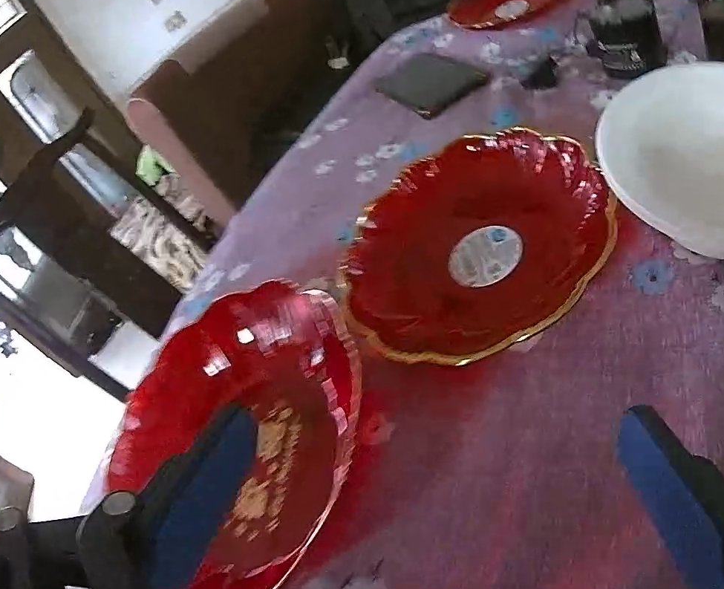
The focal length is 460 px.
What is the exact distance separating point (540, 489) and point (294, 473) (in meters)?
0.132

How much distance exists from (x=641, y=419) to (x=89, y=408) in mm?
2769

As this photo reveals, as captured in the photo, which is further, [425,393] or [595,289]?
[425,393]

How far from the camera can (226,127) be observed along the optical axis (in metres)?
1.308

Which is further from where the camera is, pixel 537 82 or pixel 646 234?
pixel 537 82

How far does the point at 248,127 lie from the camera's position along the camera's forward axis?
136.4cm

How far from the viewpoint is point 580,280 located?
0.631ft

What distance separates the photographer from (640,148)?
0.190 m

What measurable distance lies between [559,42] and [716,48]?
0.583 ft

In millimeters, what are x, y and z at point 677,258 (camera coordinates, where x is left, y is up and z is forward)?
(-152, 17, 182)

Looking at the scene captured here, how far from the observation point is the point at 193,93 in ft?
3.924

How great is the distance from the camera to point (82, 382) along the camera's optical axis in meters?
2.475

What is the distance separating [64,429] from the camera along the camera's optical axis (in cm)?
224.2

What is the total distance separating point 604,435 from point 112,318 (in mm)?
3073

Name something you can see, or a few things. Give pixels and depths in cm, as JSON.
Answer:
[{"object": "smaller plate", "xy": [480, 246], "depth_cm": 26.3}]

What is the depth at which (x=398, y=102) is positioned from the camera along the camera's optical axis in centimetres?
44.9

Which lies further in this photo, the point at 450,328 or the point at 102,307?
the point at 102,307

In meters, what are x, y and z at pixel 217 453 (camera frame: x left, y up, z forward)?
(0.033, -0.035, 0.094)
